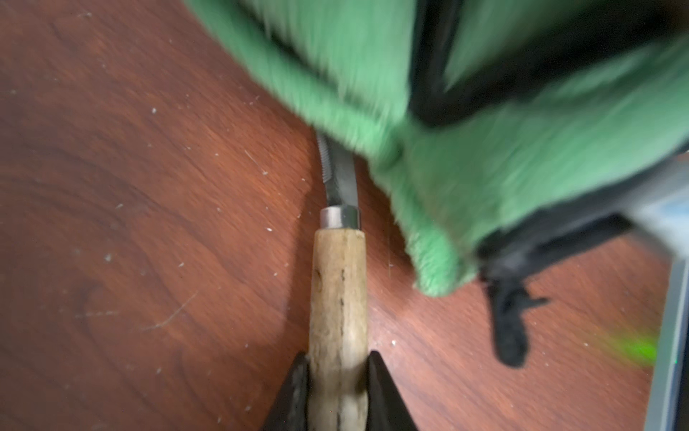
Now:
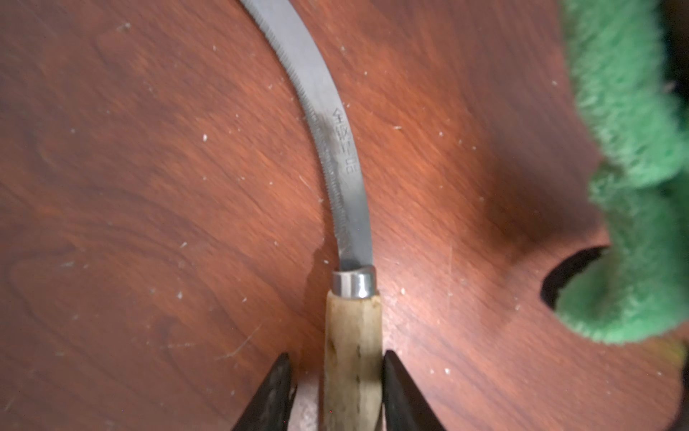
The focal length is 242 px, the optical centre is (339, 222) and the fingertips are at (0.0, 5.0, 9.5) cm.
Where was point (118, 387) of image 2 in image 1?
[12, 365]
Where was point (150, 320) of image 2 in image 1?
[68, 284]
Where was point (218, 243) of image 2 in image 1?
[157, 206]
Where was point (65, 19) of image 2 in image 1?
[27, 2]
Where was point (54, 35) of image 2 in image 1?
[13, 13]
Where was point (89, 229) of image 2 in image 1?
[11, 184]
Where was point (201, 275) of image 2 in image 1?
[135, 237]
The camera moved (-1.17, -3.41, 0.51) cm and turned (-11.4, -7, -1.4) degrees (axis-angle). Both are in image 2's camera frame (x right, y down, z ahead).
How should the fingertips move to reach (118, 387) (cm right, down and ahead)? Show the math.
Match in image 1: (12, 365)
Lens distortion: small
Corrected for the turn = (12, 365) rotated by (11.4, 7, 1.4) degrees = (102, 287)
Parallax in y = 287 - 387 = -100 px
Pixels from centre = 287 - 222 = 65 px
Depth = (focal length * move down - pixels from centre * move ahead) / parallax = (242 * (-3.41) - 65 * 0.51) / (-100) = (-825.22 - 33.15) / (-100) = -858.37 / (-100) = 8.6 cm
Right of the camera ≈ -7.9 cm
Down from the camera ≈ 5.5 cm
From the fingertips = (right, down, depth) - fingertips = (-7.9, 5.5, 8.6) - (0.0, 5.0, 9.5) = (-7.9, 0.5, -0.9) cm
Between the fingers? no
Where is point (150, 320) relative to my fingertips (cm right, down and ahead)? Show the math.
Match in image 1: (68, 284)
Lens distortion: small
Corrected for the turn = (68, 284) rotated by (11.4, 7, 1.4) degrees = (132, 225)
Parallax in y = 225 - 320 = -95 px
Pixels from centre = 225 - 222 = 3 px
Depth = (focal length * move down - pixels from centre * move ahead) / parallax = (242 * (-3.41) - 3 * 0.51) / (-95) = (-825.22 - 1.53) / (-95) = -826.75 / (-95) = 8.7 cm
Right of the camera ≈ -6.8 cm
Down from the camera ≈ 3.3 cm
From the fingertips = (right, down, depth) - fingertips = (-6.8, 3.3, 8.7) - (0.0, 5.0, 9.5) = (-6.8, -1.7, -0.8) cm
Between the fingers? no
